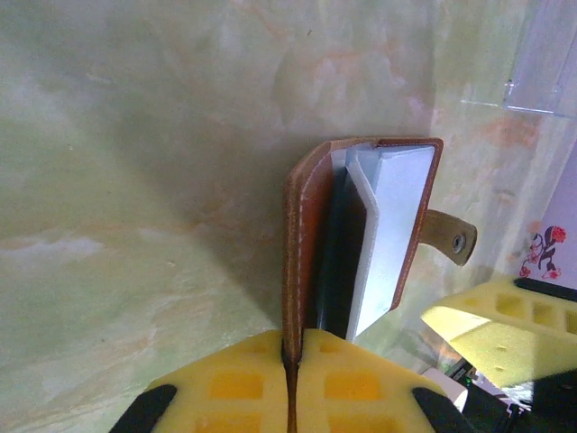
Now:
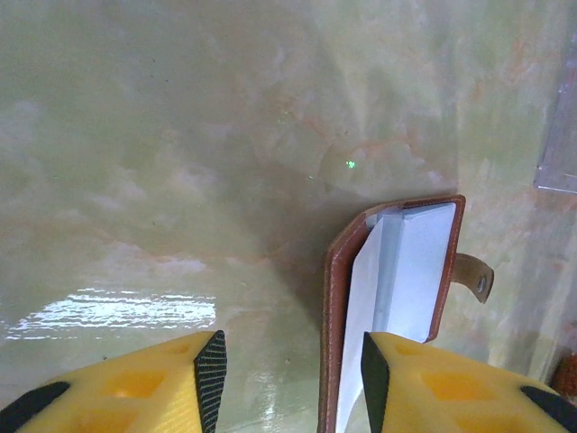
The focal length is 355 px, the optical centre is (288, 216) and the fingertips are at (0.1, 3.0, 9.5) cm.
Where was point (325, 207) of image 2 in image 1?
[282, 144]
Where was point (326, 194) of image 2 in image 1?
[284, 126]
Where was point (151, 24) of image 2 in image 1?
out of view
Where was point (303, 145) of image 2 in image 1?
[245, 48]
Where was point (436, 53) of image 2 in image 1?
out of view
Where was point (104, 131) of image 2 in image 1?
out of view
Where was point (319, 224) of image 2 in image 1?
[275, 169]
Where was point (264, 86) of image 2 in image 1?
out of view
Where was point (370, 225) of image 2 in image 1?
[339, 164]
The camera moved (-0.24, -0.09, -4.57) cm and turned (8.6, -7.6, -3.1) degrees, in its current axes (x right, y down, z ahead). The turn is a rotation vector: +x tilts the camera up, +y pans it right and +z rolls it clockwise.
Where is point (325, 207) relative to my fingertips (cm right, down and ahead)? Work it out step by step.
Match in image 1: (282, 144)
Lens distortion: small
Corrected for the turn = (282, 144) rotated by (-8.6, 7.6, 3.1) degrees = (331, 199)
Disparity in y = 199 - 207 = -8 px, too small to triangulate
Depth ≈ 16.0 cm
Right of the camera = (x - centre x) × depth / focal length = (325 - 288) × 16.0 / 355 = 1.7 cm
Down from the camera = (y - centre y) × depth / focal length = (207 - 216) × 16.0 / 355 = -0.4 cm
From the fingertips = (right, down, depth) - fingertips = (1.7, -0.4, 16.0) - (0.1, 3.0, 9.5) = (1.6, -3.4, 6.5) cm
Between the fingers? no
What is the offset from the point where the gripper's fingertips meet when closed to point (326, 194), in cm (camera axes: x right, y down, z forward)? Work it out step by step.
Match in image 1: (284, 126)
Lens distortion: small
Corrected for the turn = (284, 126) rotated by (-8.6, 7.6, 3.1) degrees = (334, 182)
Disparity in y = 182 - 194 = -12 px
Pixels from centre = 182 - 216 = -34 px
Depth = (focal length × move down - pixels from centre × move ahead) / disparity = (355 × (-0.09) - (-34) × (-4.57)) / (-12) = (-31.95 - 155.38) / (-12) = -187.33 / (-12) = 15.6 cm
Right of the camera = (x - centre x) × depth / focal length = (326 - 288) × 15.6 / 355 = 1.7 cm
Down from the camera = (y - centre y) × depth / focal length = (194 - 216) × 15.6 / 355 = -1.0 cm
From the fingertips = (right, down, depth) - fingertips = (1.7, -1.0, 15.6) - (0.1, 3.0, 9.5) = (1.6, -4.0, 6.1) cm
Between the fingers? no
